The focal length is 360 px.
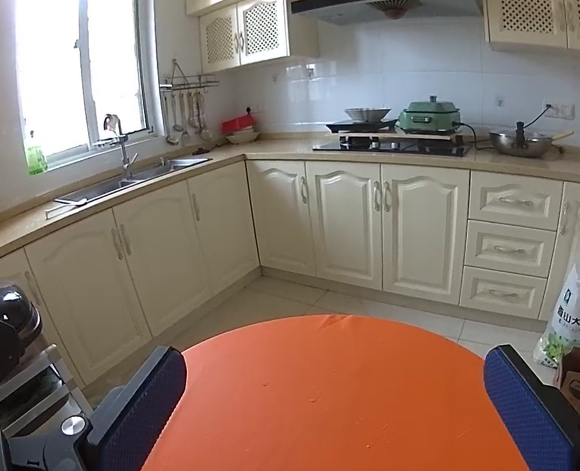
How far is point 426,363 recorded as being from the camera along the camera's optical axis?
0.48 metres

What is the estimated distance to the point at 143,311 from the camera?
5.379 feet

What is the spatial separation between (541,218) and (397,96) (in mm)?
1146

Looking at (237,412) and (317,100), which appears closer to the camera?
(237,412)

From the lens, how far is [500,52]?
1517 mm

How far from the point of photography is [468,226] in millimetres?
1443

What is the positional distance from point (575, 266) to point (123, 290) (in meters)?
1.89

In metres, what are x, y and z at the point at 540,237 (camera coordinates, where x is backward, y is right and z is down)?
(-1.254, 1.052, 0.002)

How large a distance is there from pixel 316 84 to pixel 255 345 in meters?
2.07

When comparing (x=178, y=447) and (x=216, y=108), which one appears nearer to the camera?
(x=178, y=447)

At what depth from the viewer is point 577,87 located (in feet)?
4.34

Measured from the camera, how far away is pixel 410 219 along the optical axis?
5.252ft

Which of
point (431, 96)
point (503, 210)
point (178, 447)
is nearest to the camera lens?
point (178, 447)

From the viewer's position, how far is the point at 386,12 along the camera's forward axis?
5.329 ft

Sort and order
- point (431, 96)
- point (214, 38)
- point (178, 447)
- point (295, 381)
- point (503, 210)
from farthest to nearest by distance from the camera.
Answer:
point (214, 38) → point (431, 96) → point (503, 210) → point (295, 381) → point (178, 447)

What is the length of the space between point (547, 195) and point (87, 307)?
1997 mm

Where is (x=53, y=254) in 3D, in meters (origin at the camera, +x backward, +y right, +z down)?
(-1.228, -0.965, 0.070)

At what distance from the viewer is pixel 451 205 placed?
1455 millimetres

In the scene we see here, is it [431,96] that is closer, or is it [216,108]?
[431,96]

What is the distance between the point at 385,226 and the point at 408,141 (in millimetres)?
434

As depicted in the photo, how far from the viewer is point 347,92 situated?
215.3 centimetres

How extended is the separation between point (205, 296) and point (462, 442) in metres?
1.76

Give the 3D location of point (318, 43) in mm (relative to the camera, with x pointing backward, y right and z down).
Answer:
(-2122, 156, -1262)
